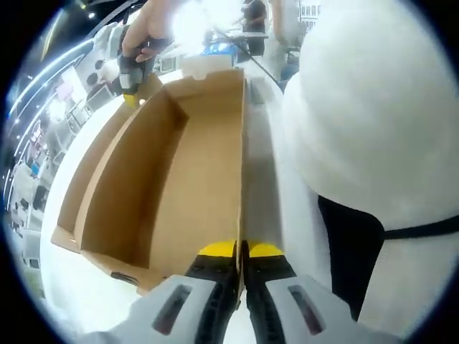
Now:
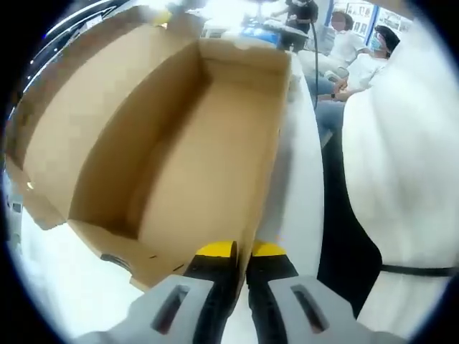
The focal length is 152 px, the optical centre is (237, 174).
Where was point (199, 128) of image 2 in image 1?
[183, 151]
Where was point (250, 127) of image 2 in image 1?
[228, 138]
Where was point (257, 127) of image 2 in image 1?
[235, 136]
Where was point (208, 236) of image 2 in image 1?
hidden
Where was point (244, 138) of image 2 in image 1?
[224, 149]
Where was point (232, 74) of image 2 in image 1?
[200, 94]
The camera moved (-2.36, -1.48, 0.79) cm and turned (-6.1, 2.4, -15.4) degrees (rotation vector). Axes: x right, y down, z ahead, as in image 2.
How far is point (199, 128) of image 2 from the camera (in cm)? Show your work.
Match in image 1: (183, 151)
Lens distortion: small
With the camera's turn undone = (183, 151) rotated by (6.1, -2.4, 15.4) degrees = (185, 119)
Shift in x = 185 - 199 = -14 px
Pixels from centre = 185 - 237 = -52 px
Depth = (focal length * move right - pixels from centre * move ahead) / shift = (152 * (-2.36) - (-52) * 0.79) / (-14) = (-358.72 - (-41.08)) / (-14) = -317.64 / (-14) = 22.7 cm
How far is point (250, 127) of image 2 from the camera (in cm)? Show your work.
Match in image 1: (228, 138)
Lens distortion: small
With the camera's turn undone = (228, 138) rotated by (6.1, -2.4, 15.4) degrees = (234, 118)
Shift in x = 234 - 250 = -16 px
Pixels from centre = 234 - 237 = -3 px
Depth = (focal length * move right - pixels from centre * move ahead) / shift = (152 * (-2.36) - (-3) * 0.79) / (-16) = (-358.72 - (-2.37)) / (-16) = -356.35 / (-16) = 22.3 cm
